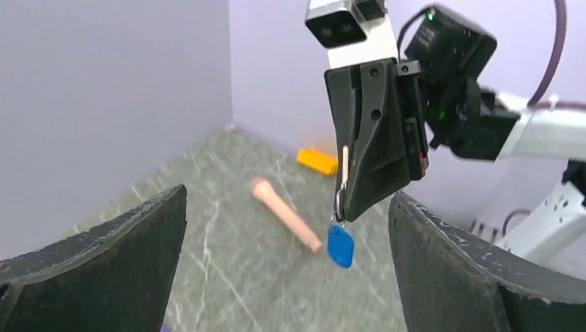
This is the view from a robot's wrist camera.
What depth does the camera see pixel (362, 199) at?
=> 293 mm.
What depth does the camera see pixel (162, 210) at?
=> 126 mm.
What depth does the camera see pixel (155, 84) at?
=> 916 mm.
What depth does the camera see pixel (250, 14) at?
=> 992 mm.
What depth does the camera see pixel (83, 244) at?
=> 94 mm.
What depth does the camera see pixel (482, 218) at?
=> 926 mm.
